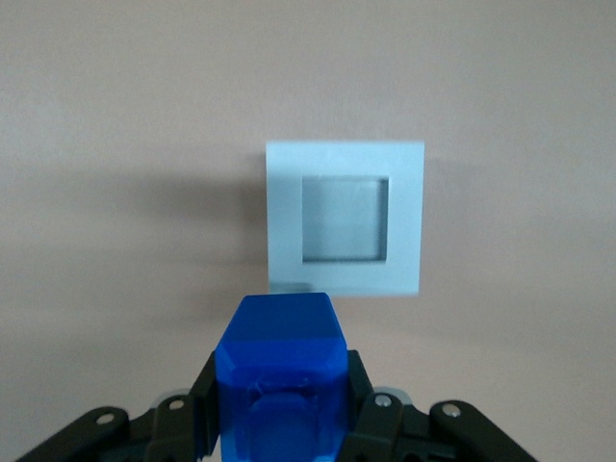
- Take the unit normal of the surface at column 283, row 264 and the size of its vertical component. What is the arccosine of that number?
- 2 deg.
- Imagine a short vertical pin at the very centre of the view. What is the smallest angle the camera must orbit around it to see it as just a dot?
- 7 deg.
